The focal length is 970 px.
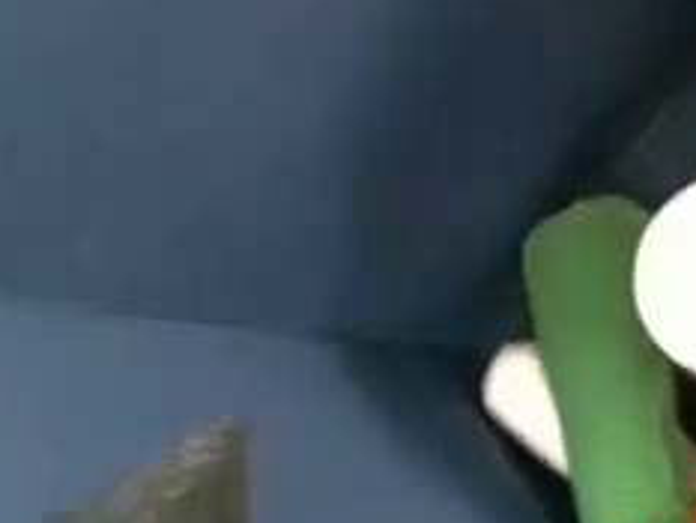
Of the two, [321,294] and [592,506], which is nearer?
[592,506]

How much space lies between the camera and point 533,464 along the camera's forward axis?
0.265 meters

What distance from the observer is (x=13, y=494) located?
164 millimetres

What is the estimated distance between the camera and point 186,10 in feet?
0.561

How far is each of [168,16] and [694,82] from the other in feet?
0.509

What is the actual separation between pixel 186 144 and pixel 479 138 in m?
0.078

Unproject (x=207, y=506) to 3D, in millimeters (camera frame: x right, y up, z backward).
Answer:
(-13, -22, -89)

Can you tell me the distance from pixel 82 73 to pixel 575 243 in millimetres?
133

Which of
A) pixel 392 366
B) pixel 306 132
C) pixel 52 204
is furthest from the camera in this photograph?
pixel 392 366

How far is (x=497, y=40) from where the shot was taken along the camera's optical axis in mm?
216

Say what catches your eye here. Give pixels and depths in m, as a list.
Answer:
- green roll [604, 416]: 0.218 m

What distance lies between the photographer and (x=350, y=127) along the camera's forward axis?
210 millimetres

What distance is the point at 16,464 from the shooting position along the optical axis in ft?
0.554

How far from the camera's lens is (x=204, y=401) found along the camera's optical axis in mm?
209

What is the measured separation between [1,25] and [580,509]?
0.154 meters

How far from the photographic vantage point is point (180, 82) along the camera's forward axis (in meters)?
0.180

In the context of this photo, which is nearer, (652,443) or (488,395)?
(652,443)

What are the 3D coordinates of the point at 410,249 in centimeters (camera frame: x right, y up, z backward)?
(1.7, 0.3, -24.8)
